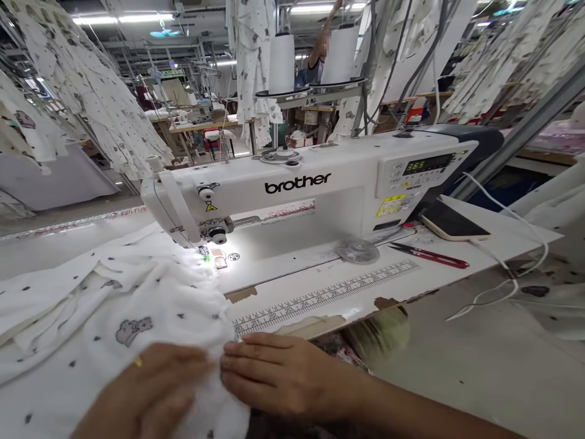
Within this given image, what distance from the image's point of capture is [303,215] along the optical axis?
476 mm

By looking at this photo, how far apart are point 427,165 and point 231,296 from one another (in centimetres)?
39.0

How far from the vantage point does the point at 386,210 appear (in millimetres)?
391

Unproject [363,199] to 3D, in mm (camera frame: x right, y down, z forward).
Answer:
(107, -43, 338)

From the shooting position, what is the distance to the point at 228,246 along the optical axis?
0.372 m

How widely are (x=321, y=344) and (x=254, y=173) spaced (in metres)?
0.435

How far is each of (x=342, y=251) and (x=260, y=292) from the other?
0.174 metres

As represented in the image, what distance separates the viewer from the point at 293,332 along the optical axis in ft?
0.837

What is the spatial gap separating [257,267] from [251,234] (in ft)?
0.348

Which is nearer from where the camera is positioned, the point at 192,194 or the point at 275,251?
the point at 192,194

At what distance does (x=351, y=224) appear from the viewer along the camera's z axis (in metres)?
0.401

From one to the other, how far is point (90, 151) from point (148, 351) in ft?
9.679

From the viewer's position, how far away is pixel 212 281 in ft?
0.944

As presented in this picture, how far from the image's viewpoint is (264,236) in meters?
0.407

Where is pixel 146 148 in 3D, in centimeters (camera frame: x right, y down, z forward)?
(-122.5, -80.2, 136.5)

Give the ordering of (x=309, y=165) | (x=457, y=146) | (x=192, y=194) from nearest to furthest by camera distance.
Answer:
(x=192, y=194) → (x=309, y=165) → (x=457, y=146)

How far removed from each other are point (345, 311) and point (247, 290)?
141mm

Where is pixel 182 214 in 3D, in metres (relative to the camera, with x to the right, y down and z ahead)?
(-0.104, -0.006, 0.162)

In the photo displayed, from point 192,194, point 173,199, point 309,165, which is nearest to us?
point 173,199

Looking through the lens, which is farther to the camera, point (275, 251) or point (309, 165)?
point (275, 251)

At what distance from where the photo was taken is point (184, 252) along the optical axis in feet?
1.047

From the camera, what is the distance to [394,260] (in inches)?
14.89
